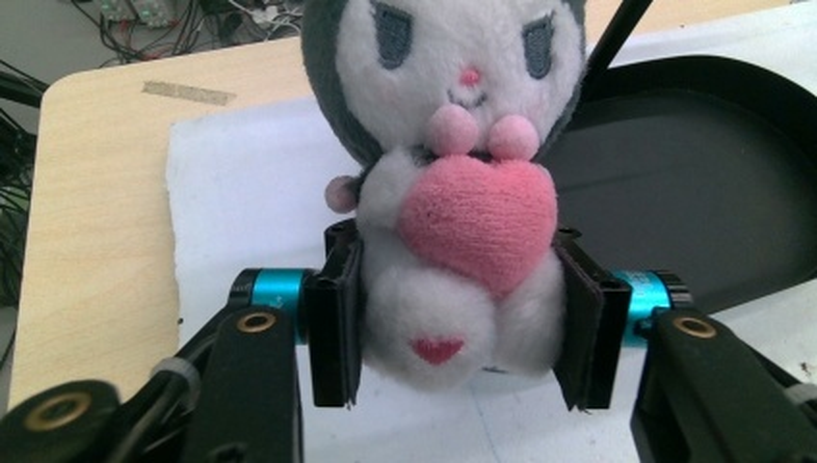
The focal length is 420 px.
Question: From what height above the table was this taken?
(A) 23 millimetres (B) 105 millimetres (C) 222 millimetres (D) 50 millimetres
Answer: (C)

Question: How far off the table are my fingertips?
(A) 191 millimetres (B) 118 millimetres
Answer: (B)

